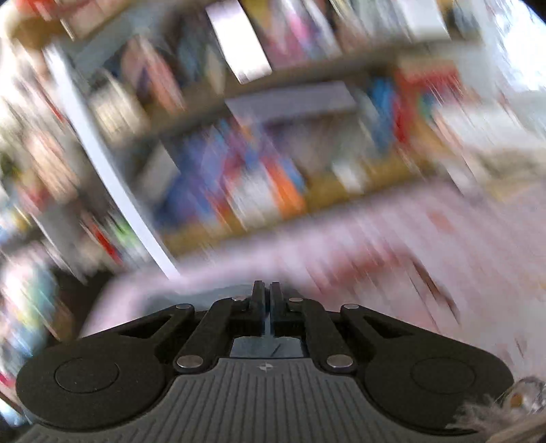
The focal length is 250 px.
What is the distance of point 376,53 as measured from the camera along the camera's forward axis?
1.238 feet

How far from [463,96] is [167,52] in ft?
2.30

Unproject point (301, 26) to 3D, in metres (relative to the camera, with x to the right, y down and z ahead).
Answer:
(0.078, -0.411, 0.396)

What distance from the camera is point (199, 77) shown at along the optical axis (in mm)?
457

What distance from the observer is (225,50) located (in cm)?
43.4

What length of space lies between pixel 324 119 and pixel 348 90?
9.6 centimetres

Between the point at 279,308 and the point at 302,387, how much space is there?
0.05 metres

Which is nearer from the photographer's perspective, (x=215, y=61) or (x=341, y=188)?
(x=215, y=61)

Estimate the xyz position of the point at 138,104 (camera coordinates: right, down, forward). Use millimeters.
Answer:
(-272, -266, 459)

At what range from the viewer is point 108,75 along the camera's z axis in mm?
410

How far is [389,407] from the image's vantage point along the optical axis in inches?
1.47

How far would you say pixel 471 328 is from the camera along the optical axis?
0.22 m

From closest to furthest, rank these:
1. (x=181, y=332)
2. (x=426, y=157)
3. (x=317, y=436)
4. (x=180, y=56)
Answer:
(x=317, y=436) → (x=181, y=332) → (x=180, y=56) → (x=426, y=157)

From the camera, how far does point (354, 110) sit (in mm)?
503

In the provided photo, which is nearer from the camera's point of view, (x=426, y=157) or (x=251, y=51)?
(x=251, y=51)

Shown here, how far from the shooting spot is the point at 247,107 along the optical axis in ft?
1.69

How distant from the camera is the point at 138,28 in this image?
0.38 m

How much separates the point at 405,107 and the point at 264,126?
0.34 meters

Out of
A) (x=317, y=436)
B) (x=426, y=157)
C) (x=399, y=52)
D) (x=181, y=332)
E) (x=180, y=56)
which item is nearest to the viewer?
(x=317, y=436)

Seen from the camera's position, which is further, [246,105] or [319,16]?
[246,105]

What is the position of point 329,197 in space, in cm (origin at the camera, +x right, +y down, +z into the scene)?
(15.0, -6.8, 56.7)

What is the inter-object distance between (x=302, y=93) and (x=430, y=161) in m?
0.35

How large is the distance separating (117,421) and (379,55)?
56.9cm
